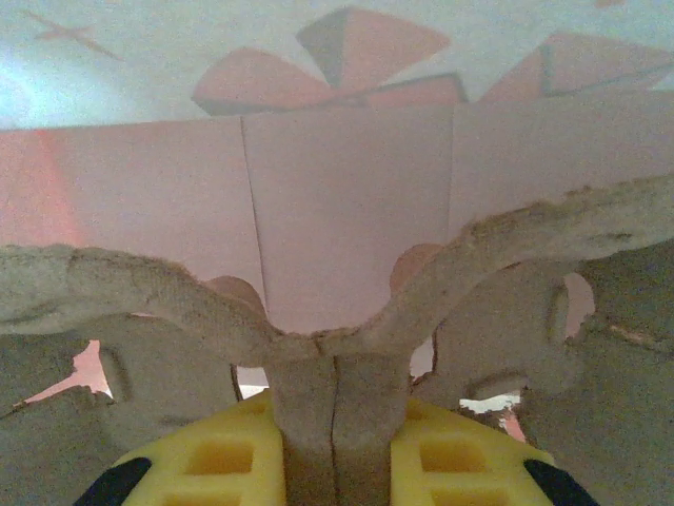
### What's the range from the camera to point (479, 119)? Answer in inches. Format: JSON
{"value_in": 4.8}

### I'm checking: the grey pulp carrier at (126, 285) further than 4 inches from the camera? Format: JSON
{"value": false}

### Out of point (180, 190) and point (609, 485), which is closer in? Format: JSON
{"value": "point (609, 485)"}

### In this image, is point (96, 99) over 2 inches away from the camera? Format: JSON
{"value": true}

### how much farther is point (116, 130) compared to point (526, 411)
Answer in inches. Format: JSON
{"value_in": 1.0}

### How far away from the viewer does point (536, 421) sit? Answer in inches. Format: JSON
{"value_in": 4.4}

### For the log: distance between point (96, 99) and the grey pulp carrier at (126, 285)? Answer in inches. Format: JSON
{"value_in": 4.0}

